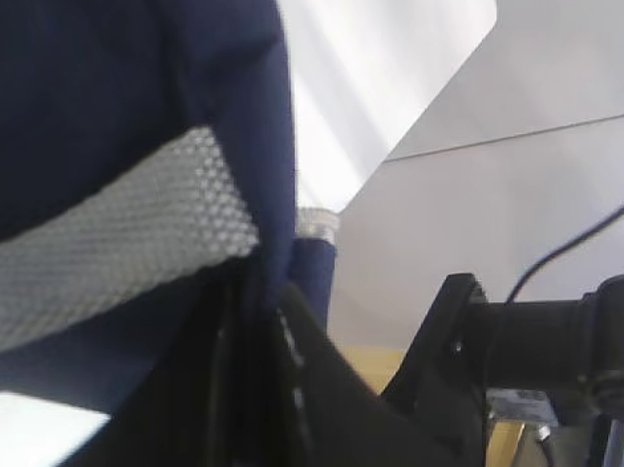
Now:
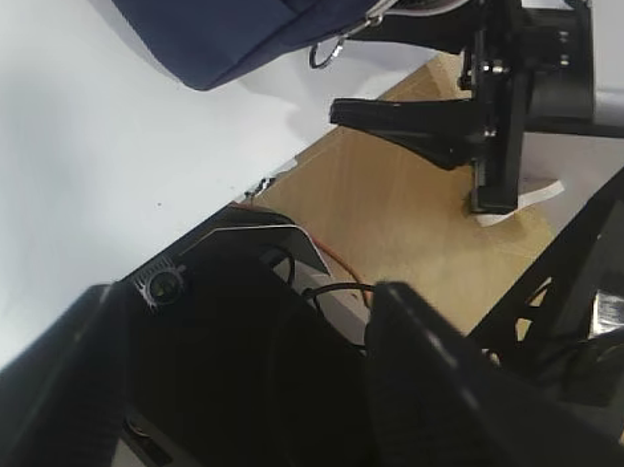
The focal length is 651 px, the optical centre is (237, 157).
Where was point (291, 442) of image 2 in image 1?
out of view
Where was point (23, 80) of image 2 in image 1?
out of view
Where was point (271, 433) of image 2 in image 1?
out of view
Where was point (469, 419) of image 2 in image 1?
on the gripper
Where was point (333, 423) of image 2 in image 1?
out of view
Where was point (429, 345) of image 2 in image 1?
on the gripper
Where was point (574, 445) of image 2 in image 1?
on the gripper
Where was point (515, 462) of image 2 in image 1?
on the gripper
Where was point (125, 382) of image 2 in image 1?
on the gripper
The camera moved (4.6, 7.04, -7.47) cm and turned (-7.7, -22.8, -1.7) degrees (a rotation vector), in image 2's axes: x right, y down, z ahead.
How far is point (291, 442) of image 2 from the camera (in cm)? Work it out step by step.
Same point in image 1: out of view, so can't triangulate
Depth by eye ≈ 64.6 cm
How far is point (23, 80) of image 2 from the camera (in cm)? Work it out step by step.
Same point in image 1: out of view, so can't triangulate
Depth by eye ≈ 33.2 cm
